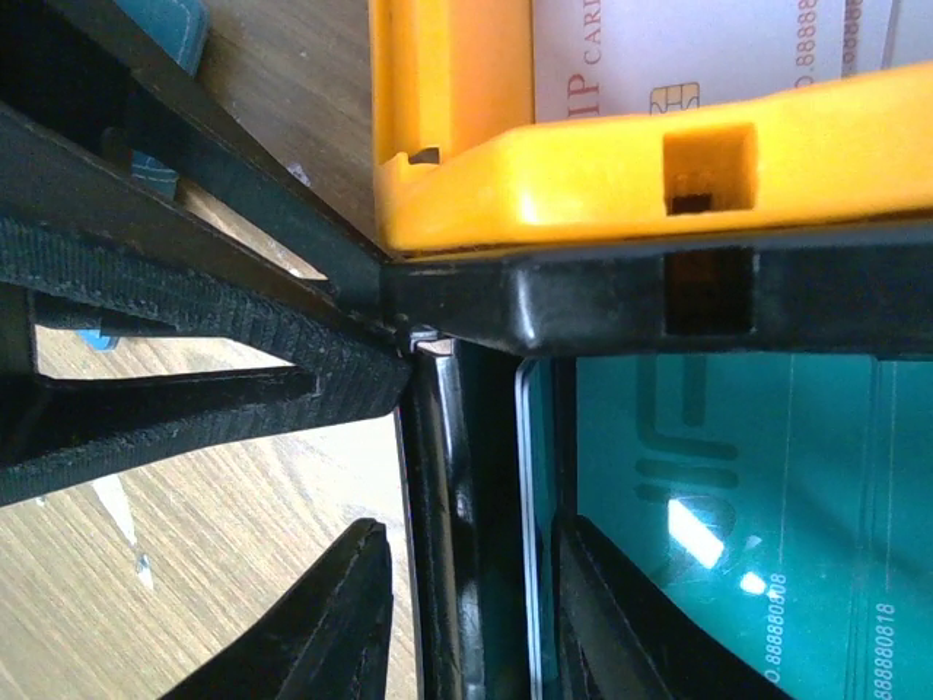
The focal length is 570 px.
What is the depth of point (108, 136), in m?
0.097
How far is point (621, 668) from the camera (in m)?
0.063
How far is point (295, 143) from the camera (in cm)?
14.8
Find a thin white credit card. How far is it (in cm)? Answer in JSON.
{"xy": [610, 57], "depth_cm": 10.9}
